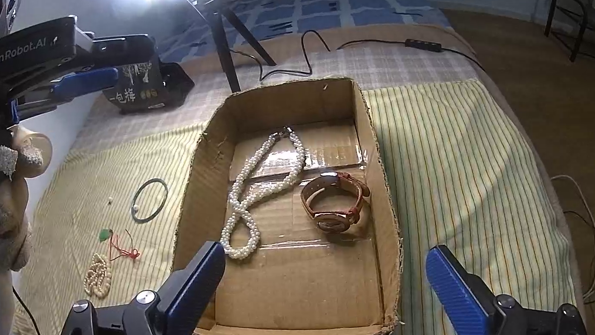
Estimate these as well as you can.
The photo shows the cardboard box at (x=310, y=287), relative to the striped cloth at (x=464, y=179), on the left.
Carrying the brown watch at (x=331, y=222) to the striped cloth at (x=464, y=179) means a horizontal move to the right in the frame.
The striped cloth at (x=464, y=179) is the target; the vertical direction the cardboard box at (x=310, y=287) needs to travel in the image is up.
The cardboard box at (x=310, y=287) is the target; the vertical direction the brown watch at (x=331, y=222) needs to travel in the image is down.
